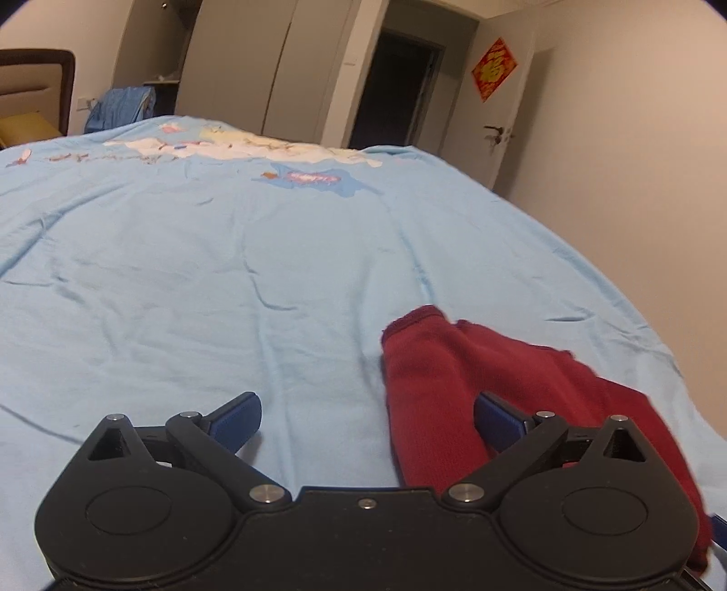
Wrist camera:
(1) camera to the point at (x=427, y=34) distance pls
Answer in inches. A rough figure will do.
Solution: 107 inches
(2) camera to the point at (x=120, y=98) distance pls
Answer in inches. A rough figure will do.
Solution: 60 inches
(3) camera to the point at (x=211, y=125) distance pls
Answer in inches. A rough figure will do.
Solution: 47 inches
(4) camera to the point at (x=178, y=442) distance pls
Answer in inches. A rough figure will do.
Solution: 3 inches
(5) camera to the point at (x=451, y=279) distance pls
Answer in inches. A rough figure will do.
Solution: 14 inches
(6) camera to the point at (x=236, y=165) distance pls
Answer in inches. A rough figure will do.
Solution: 26 inches
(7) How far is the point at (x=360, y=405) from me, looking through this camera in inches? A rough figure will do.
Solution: 7 inches
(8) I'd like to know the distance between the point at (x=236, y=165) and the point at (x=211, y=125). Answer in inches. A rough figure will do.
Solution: 33 inches
